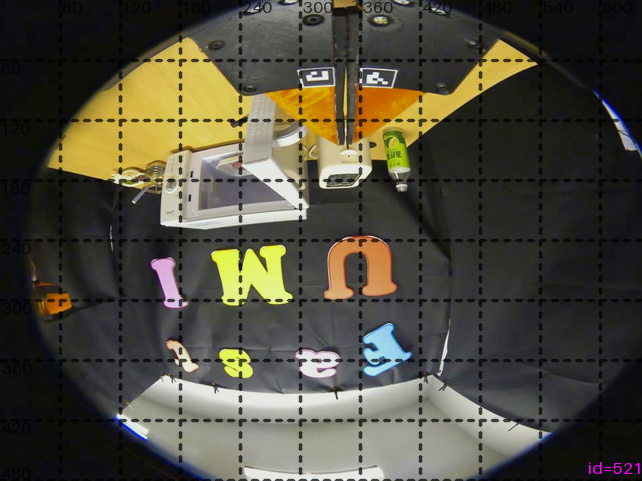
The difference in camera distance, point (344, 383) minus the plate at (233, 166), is 36 cm.
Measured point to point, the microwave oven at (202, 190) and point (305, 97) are 54 cm apart.
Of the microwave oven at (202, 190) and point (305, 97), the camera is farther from the microwave oven at (202, 190).
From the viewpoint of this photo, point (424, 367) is 90 cm away.
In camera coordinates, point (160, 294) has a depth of 83 cm.
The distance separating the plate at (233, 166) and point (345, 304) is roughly 74 cm.
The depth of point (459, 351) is 73 cm.
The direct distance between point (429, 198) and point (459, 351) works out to 85 cm.
